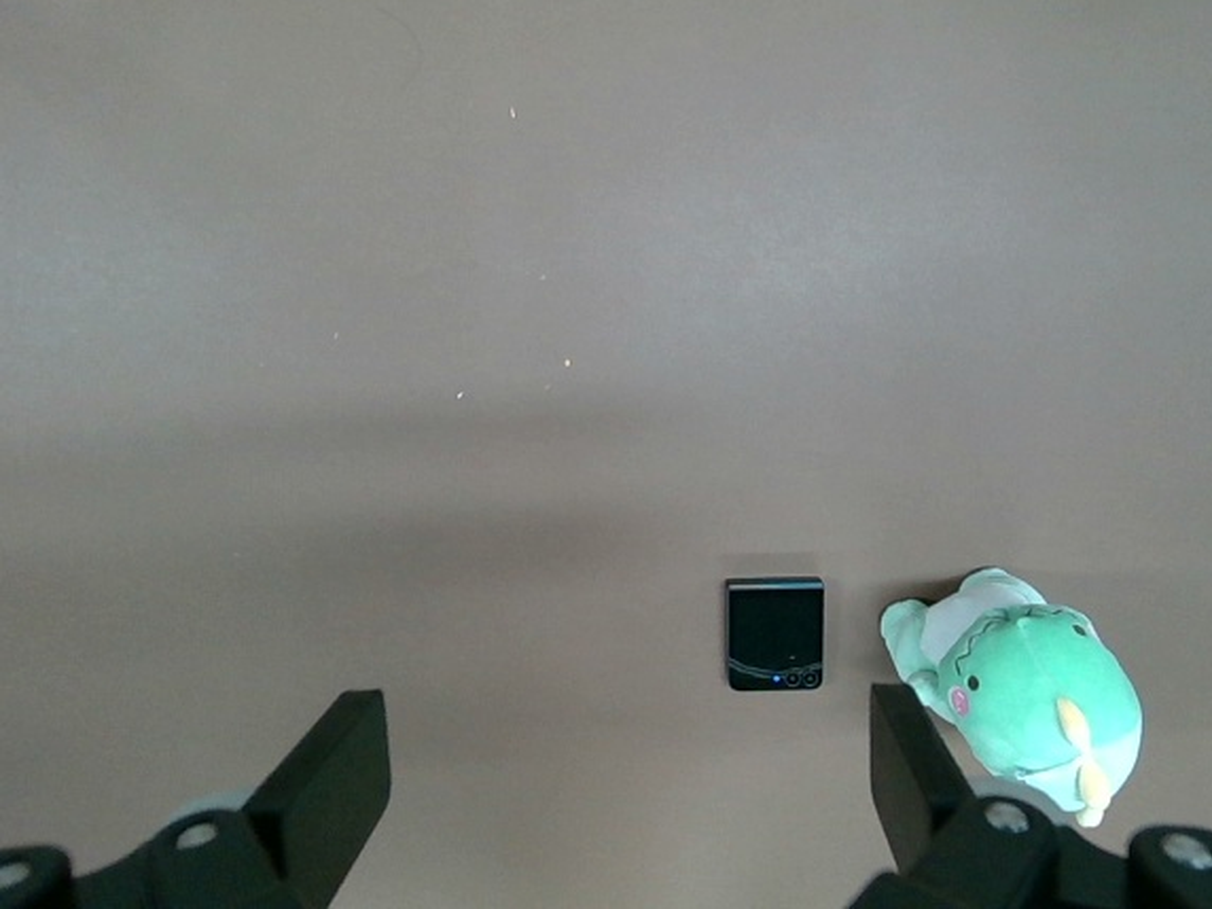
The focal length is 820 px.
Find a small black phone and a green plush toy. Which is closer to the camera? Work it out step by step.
Small black phone: pixel (774, 613), depth ≈ 60.3 cm
Green plush toy: pixel (1013, 666), depth ≈ 44.9 cm
Compare the depths: 44.9 < 60.3
Answer: green plush toy
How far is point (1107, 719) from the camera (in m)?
0.43
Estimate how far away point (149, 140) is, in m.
0.57
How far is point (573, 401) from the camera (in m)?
0.59
